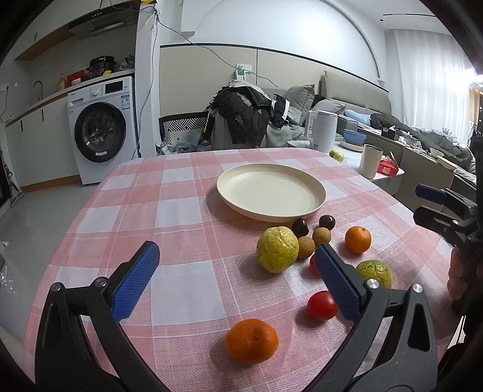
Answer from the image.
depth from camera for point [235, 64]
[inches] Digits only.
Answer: 68
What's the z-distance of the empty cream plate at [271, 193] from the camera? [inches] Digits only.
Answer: 16
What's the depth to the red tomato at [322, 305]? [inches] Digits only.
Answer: 6
